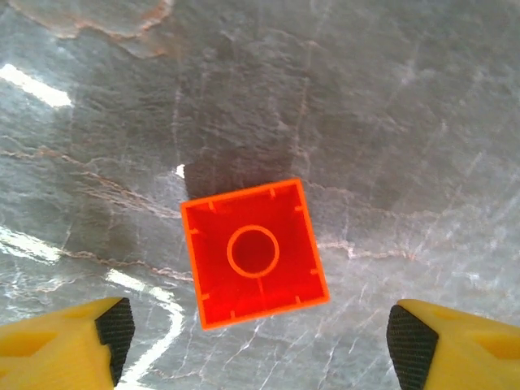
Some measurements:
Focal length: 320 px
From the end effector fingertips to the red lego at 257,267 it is 1.8 cm.
